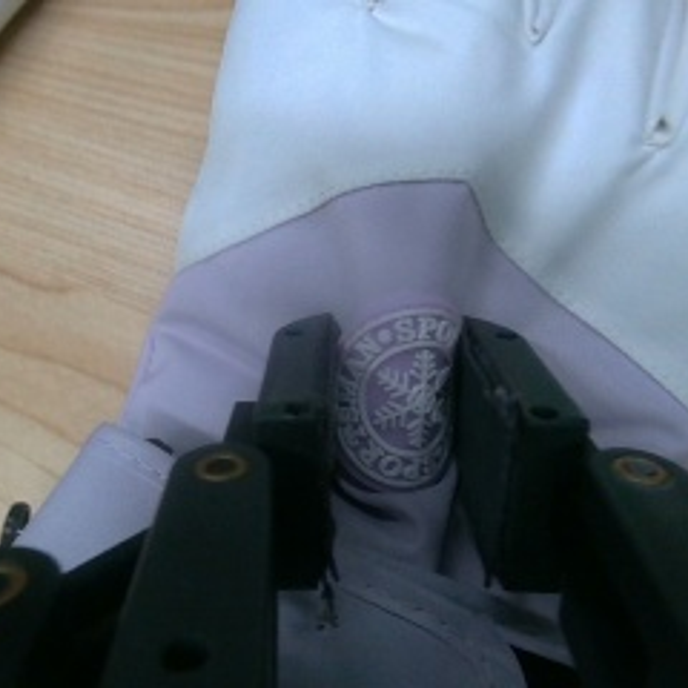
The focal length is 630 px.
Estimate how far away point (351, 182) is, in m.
0.12
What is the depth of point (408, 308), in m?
0.10
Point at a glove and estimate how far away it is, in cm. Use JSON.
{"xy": [503, 161], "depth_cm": 10.9}
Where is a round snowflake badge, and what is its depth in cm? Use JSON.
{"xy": [394, 379], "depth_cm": 9.3}
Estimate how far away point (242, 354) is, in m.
0.11
